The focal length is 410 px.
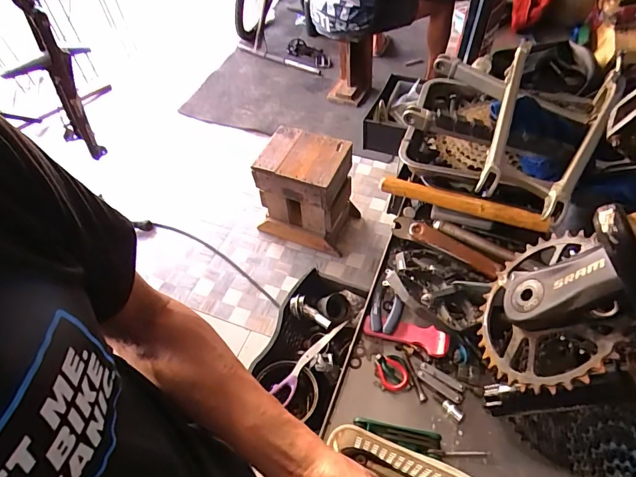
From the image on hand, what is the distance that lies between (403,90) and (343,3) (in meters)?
0.619

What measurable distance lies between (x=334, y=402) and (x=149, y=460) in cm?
27.4

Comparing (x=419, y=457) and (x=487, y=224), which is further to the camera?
(x=487, y=224)

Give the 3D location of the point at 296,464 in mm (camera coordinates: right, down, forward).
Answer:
(-21, 211, 387)

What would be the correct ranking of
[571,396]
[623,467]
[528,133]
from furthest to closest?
[528,133]
[623,467]
[571,396]

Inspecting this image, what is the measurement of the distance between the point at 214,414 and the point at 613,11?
1.100m

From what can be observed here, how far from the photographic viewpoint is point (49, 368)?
0.223 meters

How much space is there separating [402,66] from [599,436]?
7.735ft

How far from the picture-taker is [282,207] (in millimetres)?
1685

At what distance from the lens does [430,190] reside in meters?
0.685

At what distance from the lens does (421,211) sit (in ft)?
2.348

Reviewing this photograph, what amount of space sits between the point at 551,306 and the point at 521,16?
1.028 metres

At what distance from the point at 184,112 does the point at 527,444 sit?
2.218 meters

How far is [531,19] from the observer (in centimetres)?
106.8

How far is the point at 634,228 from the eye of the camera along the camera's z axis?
0.628ft

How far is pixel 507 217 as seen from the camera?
2.104 feet

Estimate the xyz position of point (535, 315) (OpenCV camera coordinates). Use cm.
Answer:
(16.8, 6.0, 32.0)

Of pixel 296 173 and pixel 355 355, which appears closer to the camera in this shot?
pixel 355 355

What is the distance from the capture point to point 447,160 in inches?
28.11

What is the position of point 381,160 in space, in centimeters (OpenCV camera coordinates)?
(30.9, -38.1, 201.6)

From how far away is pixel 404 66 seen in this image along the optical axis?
2.476 m

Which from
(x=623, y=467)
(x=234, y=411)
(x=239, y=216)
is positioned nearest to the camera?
(x=234, y=411)

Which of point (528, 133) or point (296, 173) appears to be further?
point (296, 173)
